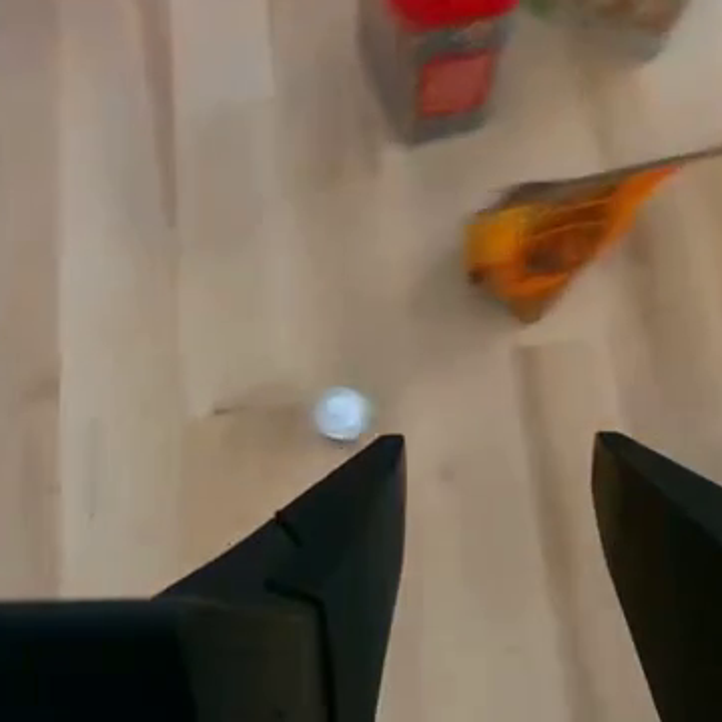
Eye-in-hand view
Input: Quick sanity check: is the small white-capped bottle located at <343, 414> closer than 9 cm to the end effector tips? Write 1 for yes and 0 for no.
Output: 0
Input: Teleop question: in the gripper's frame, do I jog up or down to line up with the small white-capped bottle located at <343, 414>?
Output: down
